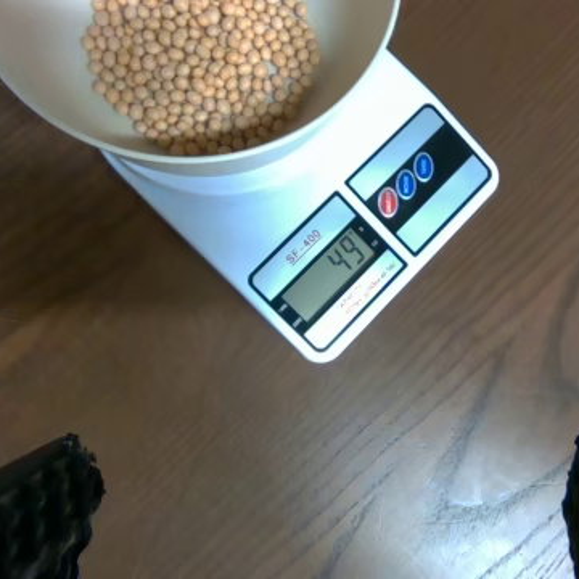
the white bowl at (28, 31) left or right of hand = left
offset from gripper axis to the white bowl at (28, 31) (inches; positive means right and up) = -5.1, 2.9
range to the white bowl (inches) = 8.6
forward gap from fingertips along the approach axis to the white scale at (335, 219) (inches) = 7.6
